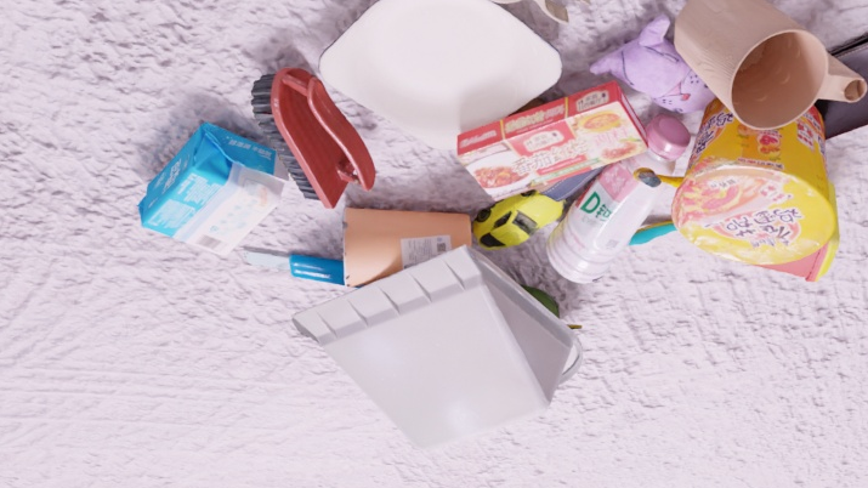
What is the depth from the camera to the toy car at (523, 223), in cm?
109.4
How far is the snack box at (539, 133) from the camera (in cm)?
96.8
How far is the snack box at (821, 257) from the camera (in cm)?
106.8
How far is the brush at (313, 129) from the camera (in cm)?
96.8
